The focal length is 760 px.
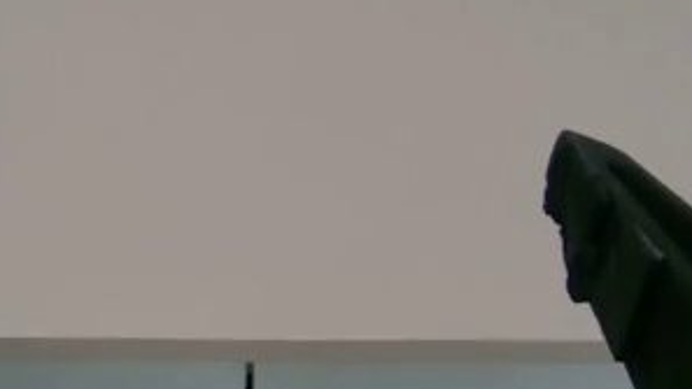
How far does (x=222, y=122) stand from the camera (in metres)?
0.489

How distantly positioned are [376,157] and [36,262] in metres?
0.212

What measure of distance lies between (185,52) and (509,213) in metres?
0.252

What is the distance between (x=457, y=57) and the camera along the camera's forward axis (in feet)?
1.866

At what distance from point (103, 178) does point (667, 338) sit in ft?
1.271

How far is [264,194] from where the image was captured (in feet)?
1.466

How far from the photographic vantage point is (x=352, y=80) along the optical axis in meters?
0.536

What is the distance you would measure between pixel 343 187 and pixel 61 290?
0.172 metres

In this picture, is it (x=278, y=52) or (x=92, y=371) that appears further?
(x=278, y=52)

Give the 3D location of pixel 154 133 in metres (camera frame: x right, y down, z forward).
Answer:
(-0.122, -0.038, 0.475)

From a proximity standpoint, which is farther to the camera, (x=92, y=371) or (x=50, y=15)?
(x=50, y=15)

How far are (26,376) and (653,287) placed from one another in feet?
1.196

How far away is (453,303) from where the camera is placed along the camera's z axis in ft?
1.325

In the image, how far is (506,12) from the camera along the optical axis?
0.619 meters

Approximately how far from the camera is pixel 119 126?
47.8 cm

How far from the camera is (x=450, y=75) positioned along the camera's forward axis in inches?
21.67

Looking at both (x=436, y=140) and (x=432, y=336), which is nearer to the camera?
(x=432, y=336)

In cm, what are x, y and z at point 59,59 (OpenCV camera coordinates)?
(-20.8, -9.8, 52.6)

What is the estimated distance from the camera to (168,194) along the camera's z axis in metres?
0.439

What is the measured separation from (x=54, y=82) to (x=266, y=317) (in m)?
0.245

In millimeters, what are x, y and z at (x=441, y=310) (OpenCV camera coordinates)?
(45, 58, 399)
